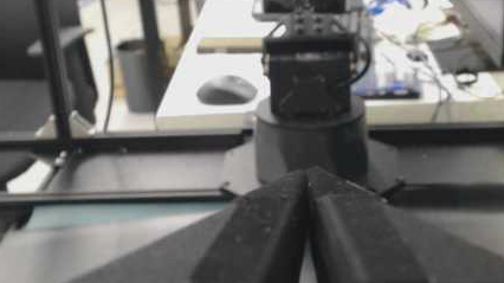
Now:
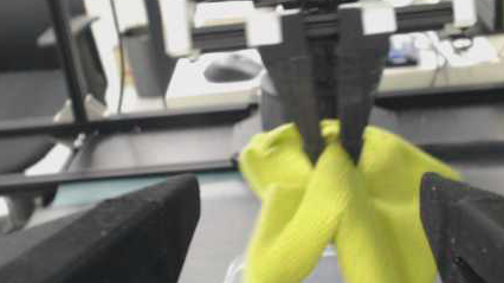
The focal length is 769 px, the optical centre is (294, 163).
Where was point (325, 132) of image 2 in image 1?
moved
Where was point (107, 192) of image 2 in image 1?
[86, 216]
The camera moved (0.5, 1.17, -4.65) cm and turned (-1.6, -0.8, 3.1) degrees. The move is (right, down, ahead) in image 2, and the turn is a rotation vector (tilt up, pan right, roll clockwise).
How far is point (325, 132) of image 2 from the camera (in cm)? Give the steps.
Match in image 1: it moved, so can't triangulate
Depth by eye: about 34.6 cm
